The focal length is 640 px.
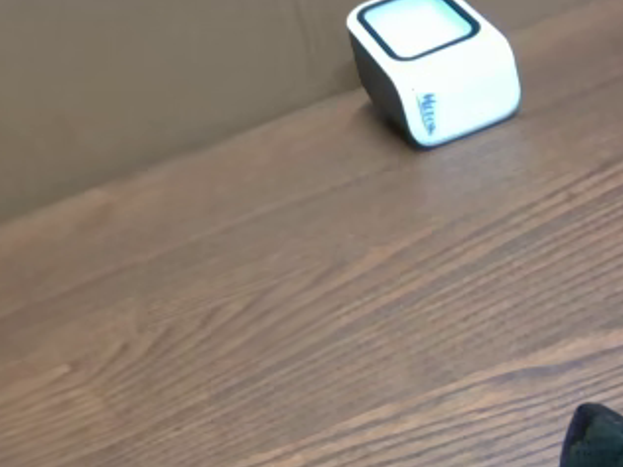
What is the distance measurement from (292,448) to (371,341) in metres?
0.075

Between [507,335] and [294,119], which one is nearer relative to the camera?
[507,335]

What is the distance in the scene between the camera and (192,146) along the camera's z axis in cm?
63.3

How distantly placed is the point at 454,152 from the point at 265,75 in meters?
0.219

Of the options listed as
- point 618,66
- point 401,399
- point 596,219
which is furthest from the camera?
point 618,66

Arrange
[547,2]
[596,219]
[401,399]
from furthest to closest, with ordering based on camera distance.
1. [547,2]
2. [596,219]
3. [401,399]

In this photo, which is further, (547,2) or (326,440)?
(547,2)

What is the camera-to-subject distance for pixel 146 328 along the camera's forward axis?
15.93 inches

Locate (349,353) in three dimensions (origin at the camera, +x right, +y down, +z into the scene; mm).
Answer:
(19, 63, 346)

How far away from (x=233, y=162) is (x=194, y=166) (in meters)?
0.041

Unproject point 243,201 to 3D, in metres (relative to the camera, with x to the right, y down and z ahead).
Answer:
(-0.055, -0.025, 0.509)

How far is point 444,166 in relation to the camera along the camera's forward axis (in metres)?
0.477

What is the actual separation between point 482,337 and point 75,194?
1.466ft

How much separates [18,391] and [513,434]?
0.283 meters

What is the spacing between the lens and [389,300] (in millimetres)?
373

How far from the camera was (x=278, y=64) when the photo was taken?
24.32 inches

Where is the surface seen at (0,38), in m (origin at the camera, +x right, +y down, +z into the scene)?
(-0.281, -0.178, 0.542)

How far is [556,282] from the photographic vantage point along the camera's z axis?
13.99 inches

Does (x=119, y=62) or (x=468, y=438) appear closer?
(x=468, y=438)

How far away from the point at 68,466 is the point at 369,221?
24.2 cm

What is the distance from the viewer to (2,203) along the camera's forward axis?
0.616 metres

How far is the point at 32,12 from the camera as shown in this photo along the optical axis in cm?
53.9

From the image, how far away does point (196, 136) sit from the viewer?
2.072 feet
